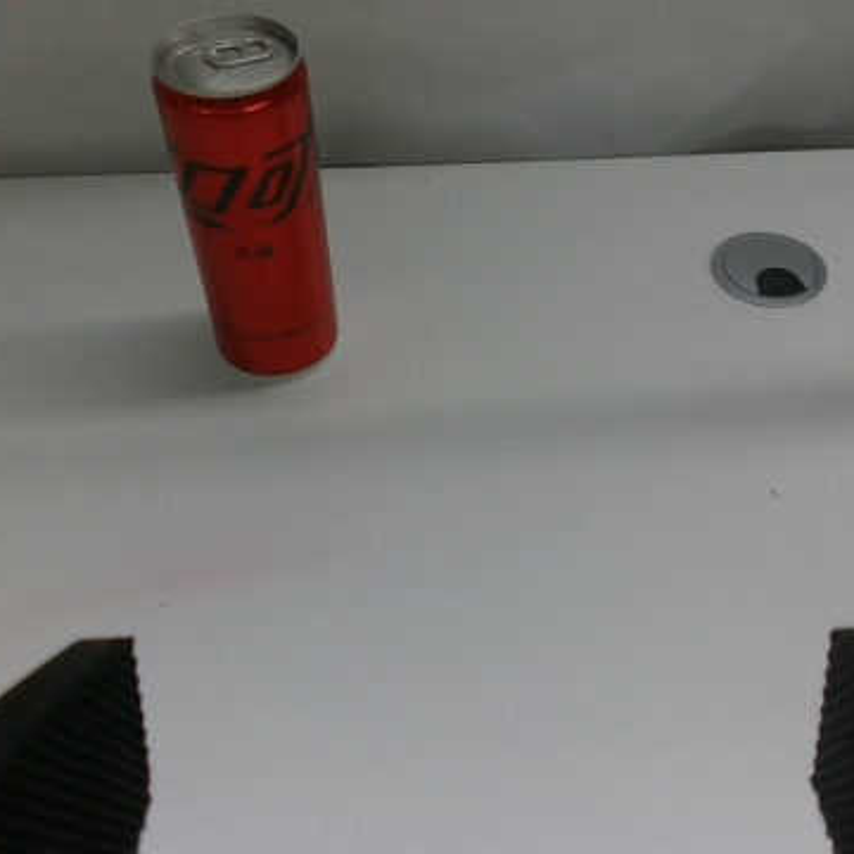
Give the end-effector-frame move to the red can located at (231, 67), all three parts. Left by 84 millimeters, then up by 62 millimeters, then forward by 309 millimeters
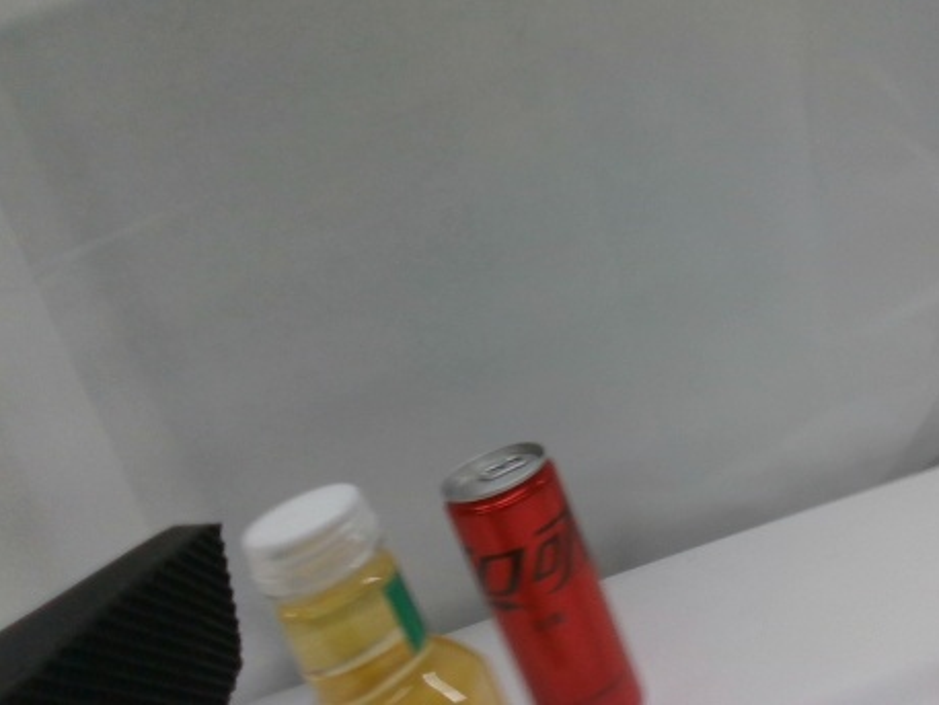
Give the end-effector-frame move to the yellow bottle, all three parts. Left by 74 millimeters, then down by 125 millimeters, then forward by 139 millimeters
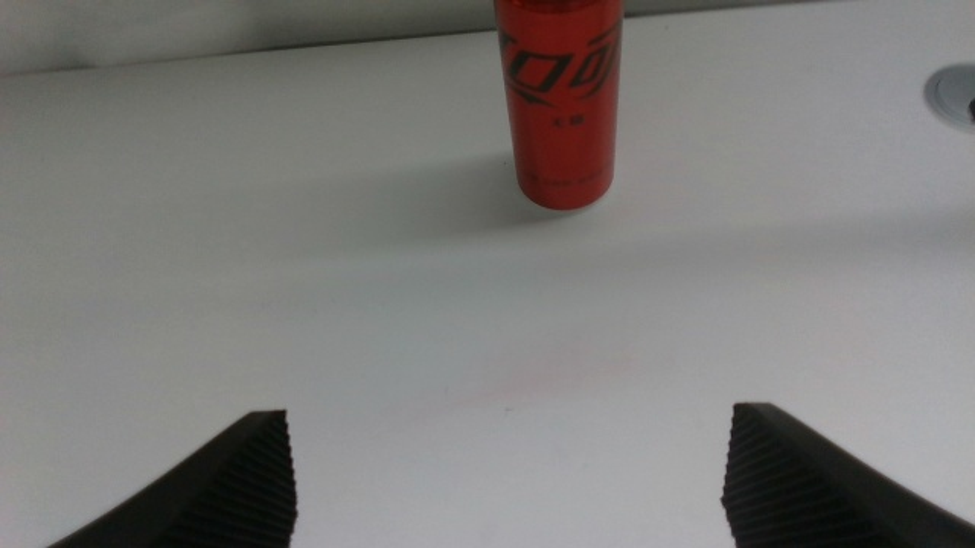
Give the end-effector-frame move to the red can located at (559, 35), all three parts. Right by 23 millimeters, then up by 67 millimeters, then forward by 202 millimeters
